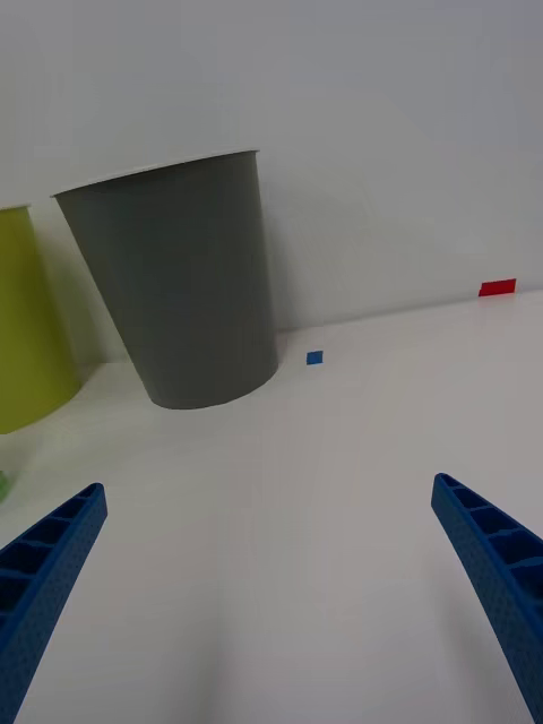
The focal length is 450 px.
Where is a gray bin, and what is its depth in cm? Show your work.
Position in the image: (186, 273)
Edge pixels: (153, 168), (201, 406)
Size in the image = √((201 - 153)² + (406 - 168)²) = 243 px
Actual size ≈ 22.6 cm
Depth = focal length × actual size / size in the image = 450 × 22.6 / 243 = 41.9 cm
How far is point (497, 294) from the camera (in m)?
0.582
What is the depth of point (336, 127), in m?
0.510
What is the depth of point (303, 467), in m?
0.338
